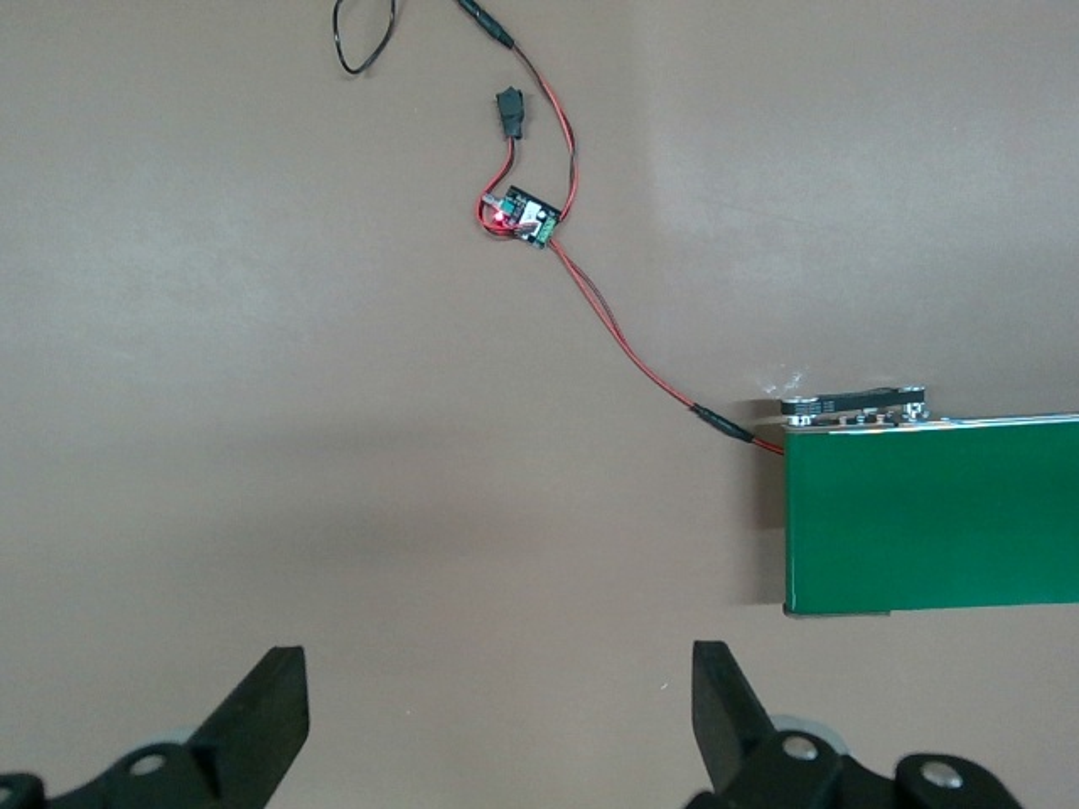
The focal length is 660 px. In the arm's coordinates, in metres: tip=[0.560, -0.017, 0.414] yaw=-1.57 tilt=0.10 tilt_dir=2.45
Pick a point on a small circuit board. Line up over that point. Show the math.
Small circuit board: at (526, 214)
Where the gripper would land: (562, 405)
Error right in the image ≈ -0.027 m
Error up in the image ≈ 0.163 m
Image right, in the arm's axes = (cos(yaw), sin(yaw)) = (cos(-1.57), sin(-1.57)) = (0.001, -1.000)
Image up, in the arm's axes = (-sin(yaw), cos(yaw)) = (1.000, 0.001)
Move = error right × image right + error up × image up = -0.027 × (0.001, -1.000) + 0.163 × (1.000, 0.001) = (0.163, 0.027) m
Goal = tip + move = (0.560, -0.017) + (0.163, 0.027) = (0.723, 0.010) m
Distance to move = √(0.163² + 0.027²) = 0.165 m
Lined up already (within 0.02 m)? 0.165 ≥ 0.02, so no
